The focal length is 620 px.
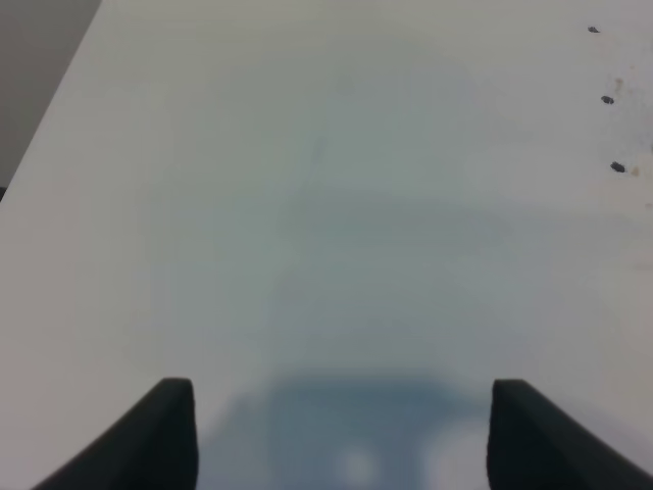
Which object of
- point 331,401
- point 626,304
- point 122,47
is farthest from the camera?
point 122,47

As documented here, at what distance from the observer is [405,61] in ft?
1.54

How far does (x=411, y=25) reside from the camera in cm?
49.9

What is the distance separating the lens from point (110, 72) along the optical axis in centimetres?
45.3

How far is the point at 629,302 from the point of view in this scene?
1.147 ft

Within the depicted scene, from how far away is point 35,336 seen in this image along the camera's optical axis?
0.32m

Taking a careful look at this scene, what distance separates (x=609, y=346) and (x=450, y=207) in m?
0.12

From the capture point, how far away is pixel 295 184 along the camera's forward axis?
39.3cm

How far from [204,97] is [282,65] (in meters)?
0.07

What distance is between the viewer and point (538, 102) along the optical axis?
0.45m

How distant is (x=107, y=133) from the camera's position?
1.358 feet

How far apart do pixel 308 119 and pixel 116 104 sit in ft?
0.44

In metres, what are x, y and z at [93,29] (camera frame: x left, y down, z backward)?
(0.180, -0.165, -0.486)

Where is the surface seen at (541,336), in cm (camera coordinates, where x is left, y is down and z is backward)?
(-11.6, 5.1, -33.5)

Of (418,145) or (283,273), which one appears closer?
(283,273)

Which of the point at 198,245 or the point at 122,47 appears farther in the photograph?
the point at 122,47

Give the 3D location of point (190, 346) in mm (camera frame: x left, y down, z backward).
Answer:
(70, 55, -323)

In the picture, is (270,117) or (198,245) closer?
(198,245)

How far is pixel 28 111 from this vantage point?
0.51m

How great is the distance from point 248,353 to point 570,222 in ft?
0.69

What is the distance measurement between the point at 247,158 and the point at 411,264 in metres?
0.13

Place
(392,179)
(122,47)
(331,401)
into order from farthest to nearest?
1. (122,47)
2. (392,179)
3. (331,401)

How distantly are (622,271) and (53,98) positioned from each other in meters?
0.39
